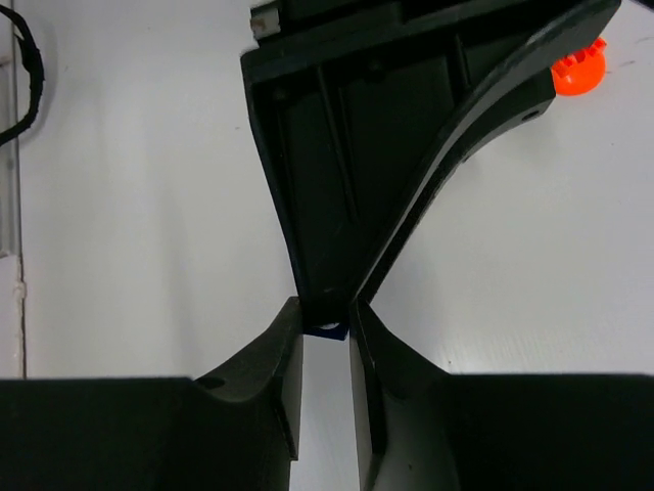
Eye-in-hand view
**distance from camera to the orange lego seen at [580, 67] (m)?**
~0.287 metres

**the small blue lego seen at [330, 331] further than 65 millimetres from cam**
yep

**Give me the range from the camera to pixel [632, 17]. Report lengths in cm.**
~29.3 centimetres

